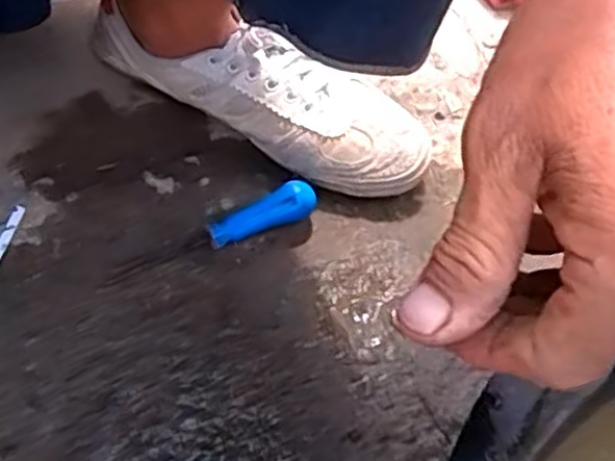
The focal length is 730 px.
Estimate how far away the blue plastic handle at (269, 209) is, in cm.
49.4
